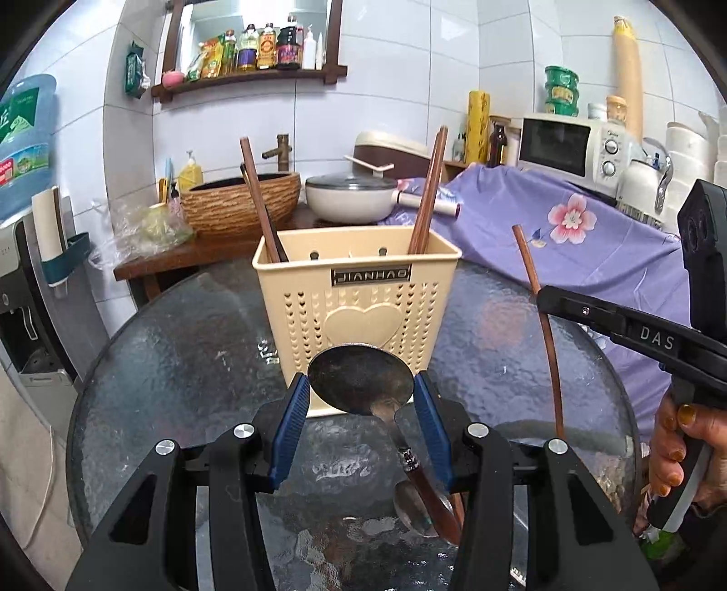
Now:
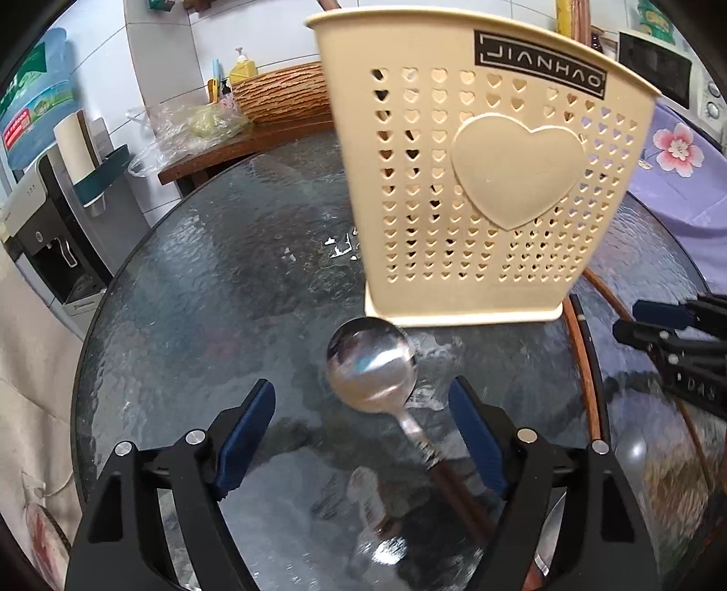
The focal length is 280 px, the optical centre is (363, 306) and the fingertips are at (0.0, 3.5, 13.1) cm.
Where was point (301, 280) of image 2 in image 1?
[244, 387]
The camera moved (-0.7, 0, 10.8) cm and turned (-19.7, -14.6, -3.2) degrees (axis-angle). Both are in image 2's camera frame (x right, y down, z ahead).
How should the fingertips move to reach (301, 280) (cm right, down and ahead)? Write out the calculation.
Same point in image 1: (244, 387)
Lens distortion: too large to triangulate
Depth ~ 20.1 cm
Right of the camera ~ -4.6 cm
Down from the camera ~ -1.9 cm
From the fingertips = (right, down, depth) - fingertips = (-4.6, -1.9, 20.1) - (0.0, 3.5, 13.1) = (-4.6, -5.4, 7.0) cm
Would the fingertips close on that exact spot? no
